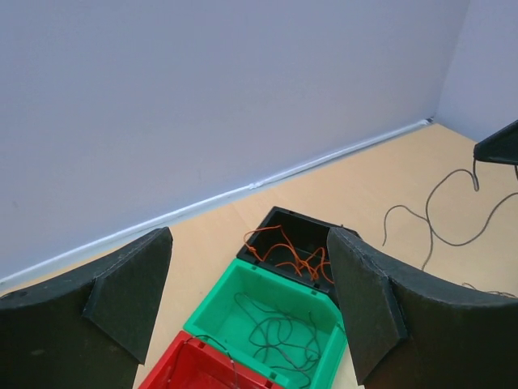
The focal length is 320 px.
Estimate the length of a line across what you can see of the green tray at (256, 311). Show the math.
Actual size ≈ 17.8 cm
Edges: (213, 289), (339, 360)
Size in the image = √((339 - 213)² + (360 - 289)²) = 145 px
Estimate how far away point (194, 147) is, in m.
0.58
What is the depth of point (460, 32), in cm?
73.0
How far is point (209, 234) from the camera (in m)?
0.59
